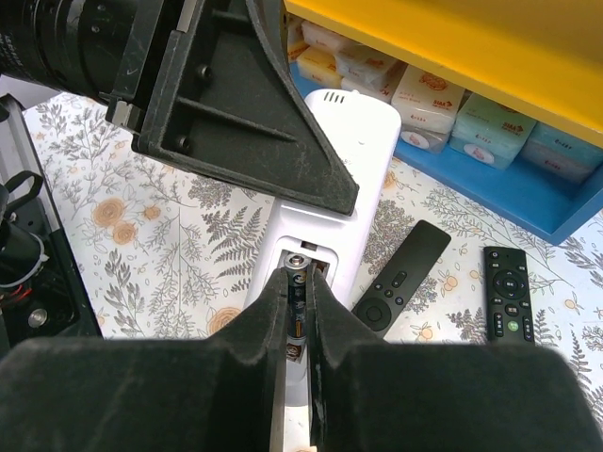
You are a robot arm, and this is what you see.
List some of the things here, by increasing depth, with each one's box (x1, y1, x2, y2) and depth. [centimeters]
- black remote control: [484, 247, 534, 345], 33.9 cm
- black remote control: [352, 220, 450, 338], 35.7 cm
- blue storage box: [291, 63, 603, 245], 38.2 cm
- tissue pack: [297, 47, 342, 89], 48.0 cm

